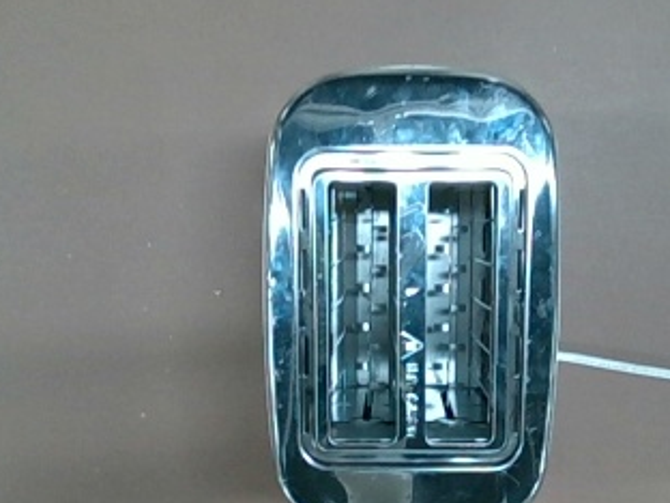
How far is the point at x=460, y=353 from where the picture was taken? (Unit: metres) Digits only.
0.515
Who's farther from the camera here, the point at x=666, y=192 or the point at x=327, y=501?
point at x=666, y=192
nearer the camera? the point at x=7, y=149 or the point at x=402, y=450
point at x=402, y=450
How much farther from the camera is the point at x=153, y=72 than the point at x=376, y=471? (Unit: metres) Digits only.
0.184
So how far is the point at x=666, y=192 from the point at x=376, y=471? (Unit: metres) Digits only.
0.316
Using depth, how far is the point at x=153, y=72 from the point at x=460, y=353? (Unit: metres) Digits only.
0.301
Give the 3D distance separating the point at x=327, y=501 and the point at x=7, y=149. (Unit: metres) Digits only.
0.362
